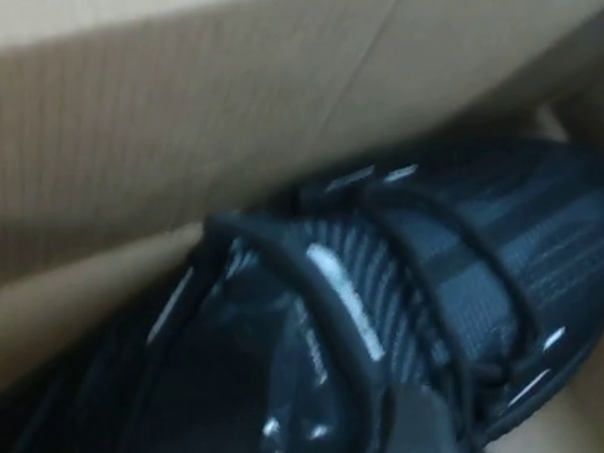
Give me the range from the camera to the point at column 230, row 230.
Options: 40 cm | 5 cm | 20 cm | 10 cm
20 cm
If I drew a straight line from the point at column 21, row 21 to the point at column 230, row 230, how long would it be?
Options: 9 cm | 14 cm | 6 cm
6 cm
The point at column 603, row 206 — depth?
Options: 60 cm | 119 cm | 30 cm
30 cm
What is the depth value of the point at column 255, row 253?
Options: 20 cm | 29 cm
20 cm
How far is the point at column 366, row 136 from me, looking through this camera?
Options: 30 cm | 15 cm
30 cm
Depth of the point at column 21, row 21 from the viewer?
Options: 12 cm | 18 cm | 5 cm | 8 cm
18 cm
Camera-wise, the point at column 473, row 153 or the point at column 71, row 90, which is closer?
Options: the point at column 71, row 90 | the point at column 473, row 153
the point at column 71, row 90
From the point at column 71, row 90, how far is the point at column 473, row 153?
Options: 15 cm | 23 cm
15 cm
